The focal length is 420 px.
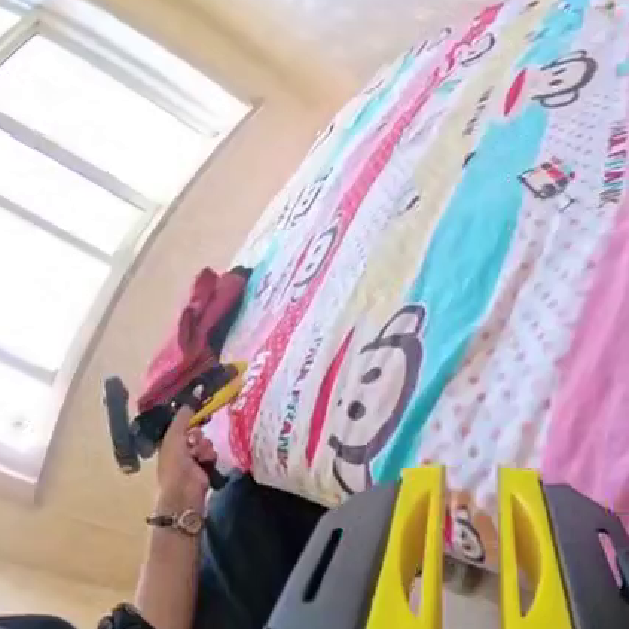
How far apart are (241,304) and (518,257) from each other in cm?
89.4

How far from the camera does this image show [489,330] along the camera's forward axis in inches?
15.35

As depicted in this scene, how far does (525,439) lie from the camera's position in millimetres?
279

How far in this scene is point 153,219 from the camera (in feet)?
6.978

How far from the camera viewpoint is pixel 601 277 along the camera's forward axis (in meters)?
0.317

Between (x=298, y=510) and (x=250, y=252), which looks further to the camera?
(x=250, y=252)

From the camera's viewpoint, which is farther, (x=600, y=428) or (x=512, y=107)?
(x=512, y=107)

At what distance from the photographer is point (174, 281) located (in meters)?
1.985

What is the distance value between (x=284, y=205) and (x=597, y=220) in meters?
1.221

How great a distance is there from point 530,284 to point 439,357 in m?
0.119

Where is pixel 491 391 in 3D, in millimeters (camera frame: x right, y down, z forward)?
(151, 62, 338)

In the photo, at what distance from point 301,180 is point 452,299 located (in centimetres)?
119.4

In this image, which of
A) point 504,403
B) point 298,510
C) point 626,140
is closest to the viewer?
point 504,403

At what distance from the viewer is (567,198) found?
1.448 feet

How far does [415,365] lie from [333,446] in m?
0.137

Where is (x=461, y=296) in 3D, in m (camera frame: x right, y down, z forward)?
(0.159, -0.025, 0.458)

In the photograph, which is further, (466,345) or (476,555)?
(466,345)

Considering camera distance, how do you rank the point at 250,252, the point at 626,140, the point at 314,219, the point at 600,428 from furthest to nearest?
the point at 250,252
the point at 314,219
the point at 626,140
the point at 600,428

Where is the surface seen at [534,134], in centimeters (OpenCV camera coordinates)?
(30.5, -30.6, 59.6)

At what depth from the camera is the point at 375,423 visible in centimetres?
43.2

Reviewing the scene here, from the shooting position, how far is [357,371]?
0.513m

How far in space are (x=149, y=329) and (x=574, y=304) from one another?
1867 mm

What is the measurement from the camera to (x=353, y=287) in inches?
26.21
